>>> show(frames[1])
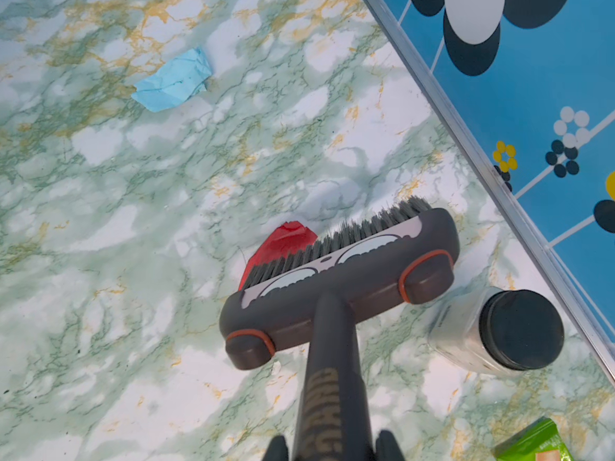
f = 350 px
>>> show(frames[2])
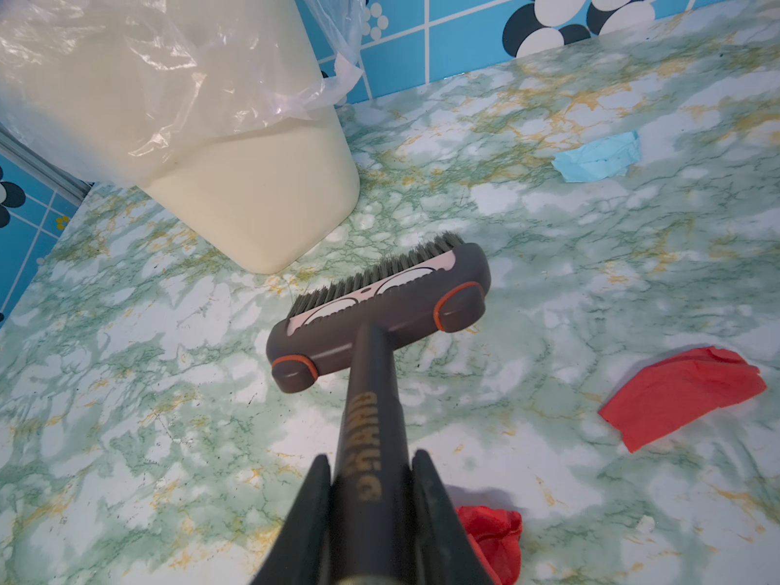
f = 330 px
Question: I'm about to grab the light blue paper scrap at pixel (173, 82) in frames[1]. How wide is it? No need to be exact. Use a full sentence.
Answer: The light blue paper scrap at pixel (173, 82) in frames[1] measures 0.04 meters across.

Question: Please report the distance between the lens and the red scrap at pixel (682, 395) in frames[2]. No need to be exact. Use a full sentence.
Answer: The depth of the red scrap at pixel (682, 395) in frames[2] is 0.21 meters.

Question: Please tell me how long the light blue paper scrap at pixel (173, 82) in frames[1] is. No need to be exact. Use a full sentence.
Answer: From one end to the other, the light blue paper scrap at pixel (173, 82) in frames[1] is roughly 0.08 meters.

